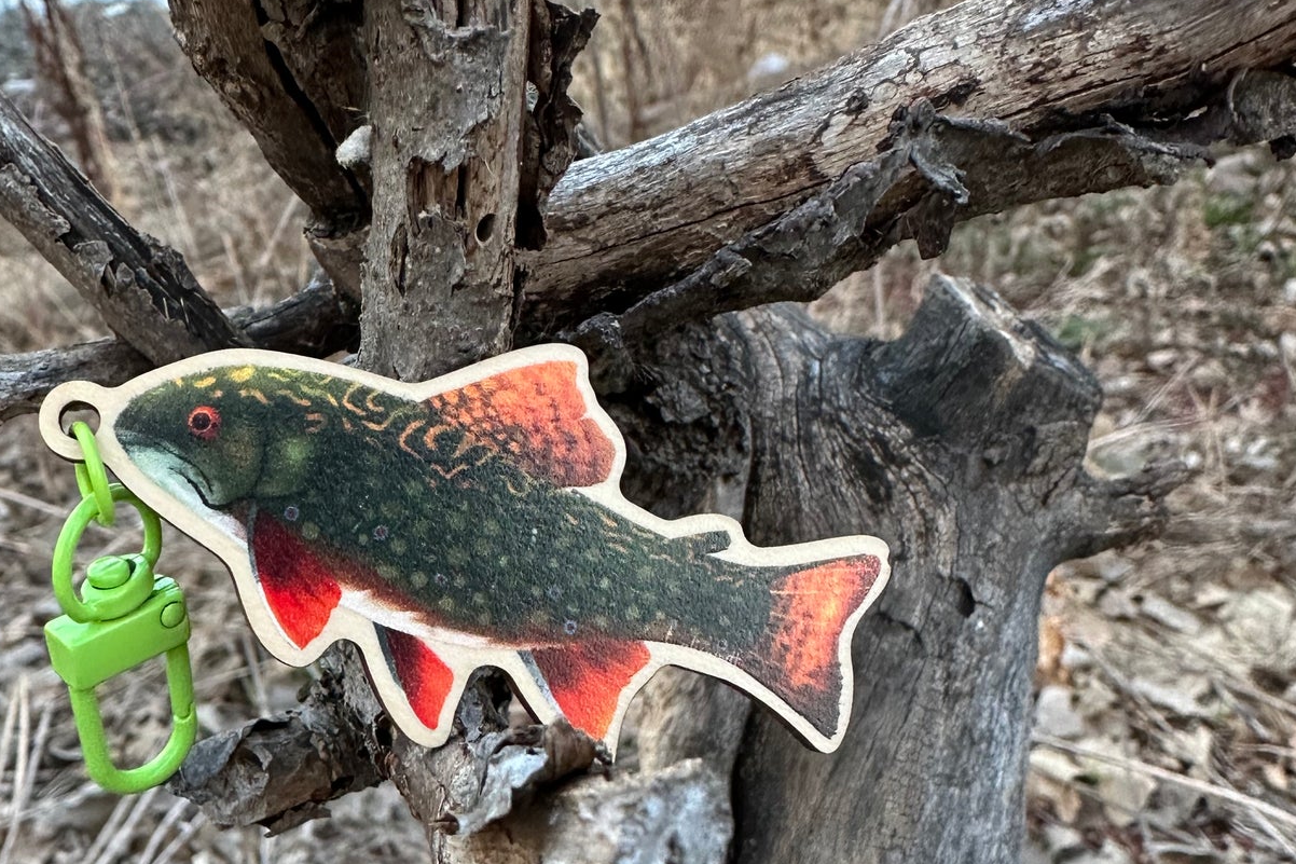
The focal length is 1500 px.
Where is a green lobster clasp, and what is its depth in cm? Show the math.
Position in the image: (118, 627)
Edges: (88, 427), (142, 790)
Size in the image = sqrt((142 - 88)^2 + (790 - 427)^2) = 367 px
True size: about 3.2 cm
Distance from the camera = focal length * true size / size in the image = 1500 * 3.2 / 367 = 13.1 cm
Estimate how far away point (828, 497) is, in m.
0.18
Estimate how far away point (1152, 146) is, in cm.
13.7
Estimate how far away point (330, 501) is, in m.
0.13
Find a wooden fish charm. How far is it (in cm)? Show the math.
Position in the image: (471, 538)
Edges: (47, 407), (845, 656)
Size in the image = sqrt((845 - 47)^2 + (656 - 407)^2) = 836 px
True size: about 7.2 cm
Distance from the camera = focal length * true size / size in the image = 1500 * 7.2 / 836 = 12.9 cm
